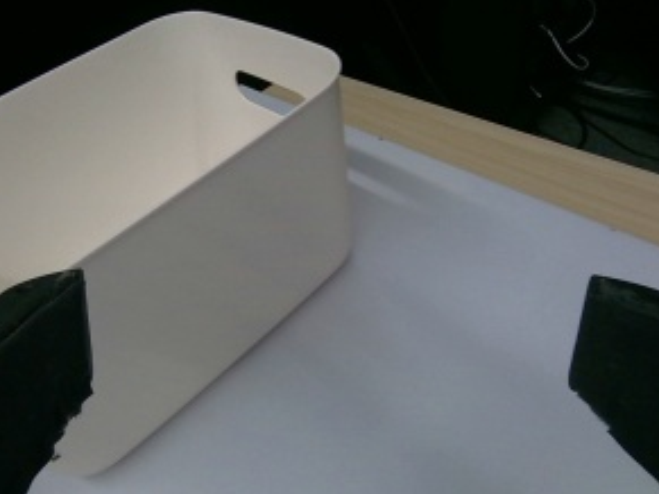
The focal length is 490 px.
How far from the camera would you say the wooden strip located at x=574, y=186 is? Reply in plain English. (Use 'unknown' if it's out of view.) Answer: I'd estimate 41.3 centimetres.
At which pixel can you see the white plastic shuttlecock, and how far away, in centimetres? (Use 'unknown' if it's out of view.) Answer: unknown
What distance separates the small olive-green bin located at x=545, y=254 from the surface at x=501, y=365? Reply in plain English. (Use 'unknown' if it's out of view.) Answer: unknown
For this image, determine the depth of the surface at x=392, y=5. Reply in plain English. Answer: 128.6 centimetres or so.
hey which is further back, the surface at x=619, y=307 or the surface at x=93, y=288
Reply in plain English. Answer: The surface at x=93, y=288 sits farther back.
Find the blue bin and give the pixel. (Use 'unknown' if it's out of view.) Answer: unknown
